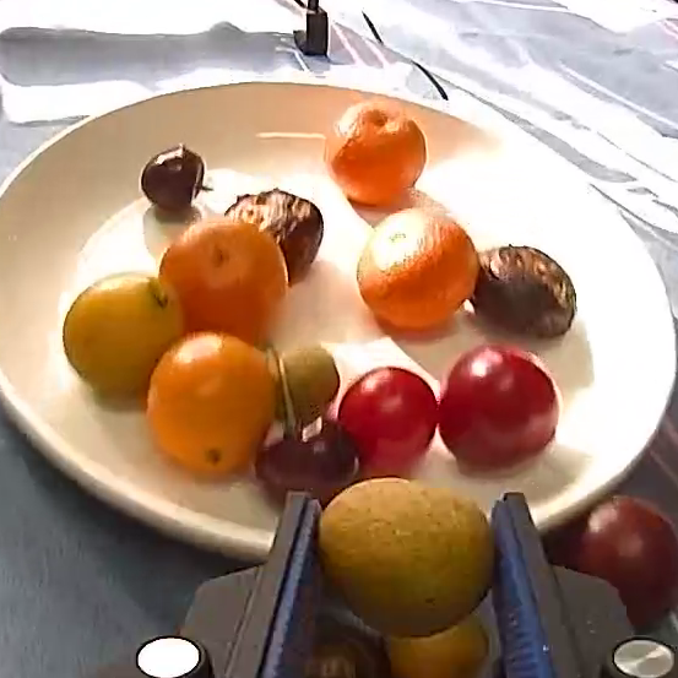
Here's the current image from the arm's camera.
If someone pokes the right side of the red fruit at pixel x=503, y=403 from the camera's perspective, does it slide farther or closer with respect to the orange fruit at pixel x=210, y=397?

closer

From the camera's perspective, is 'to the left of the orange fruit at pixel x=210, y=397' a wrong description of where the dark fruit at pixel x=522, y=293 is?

yes

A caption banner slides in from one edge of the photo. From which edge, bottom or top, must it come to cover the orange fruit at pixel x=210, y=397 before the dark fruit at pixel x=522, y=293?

bottom

